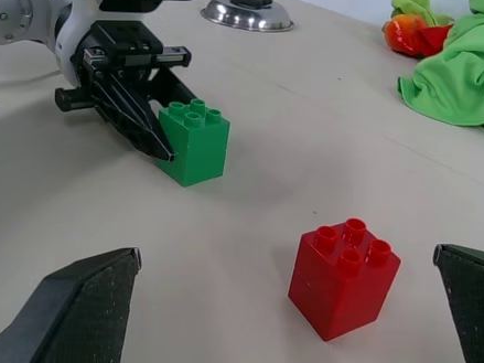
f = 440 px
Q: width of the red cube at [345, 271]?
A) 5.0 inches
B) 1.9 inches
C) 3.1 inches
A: B) 1.9 inches
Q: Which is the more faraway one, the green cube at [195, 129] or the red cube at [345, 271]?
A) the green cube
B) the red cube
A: A) the green cube
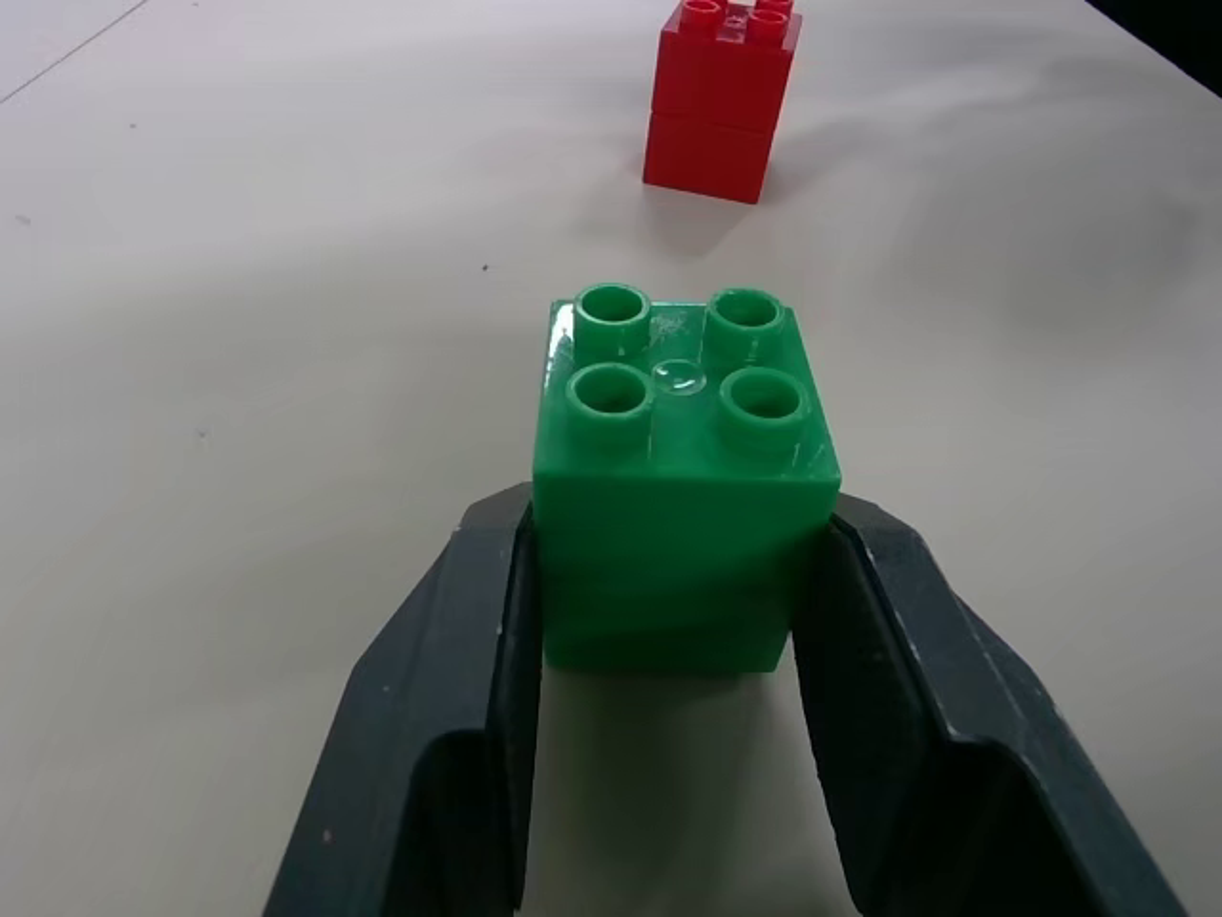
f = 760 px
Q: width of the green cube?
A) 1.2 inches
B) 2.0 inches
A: A) 1.2 inches
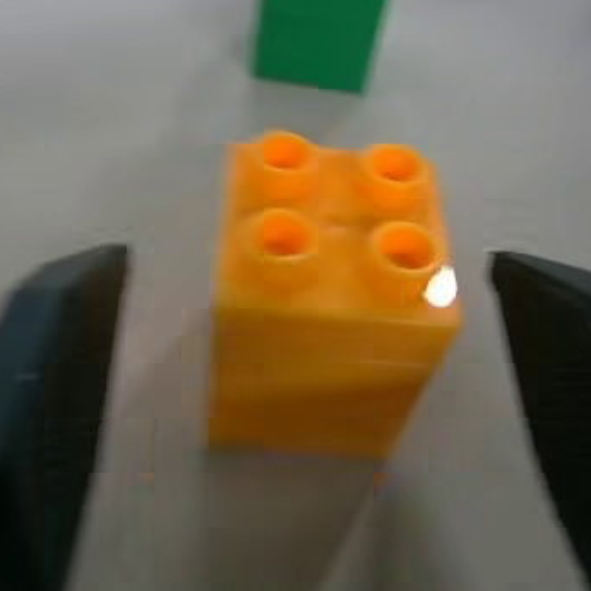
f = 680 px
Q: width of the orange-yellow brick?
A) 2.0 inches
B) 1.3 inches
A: B) 1.3 inches
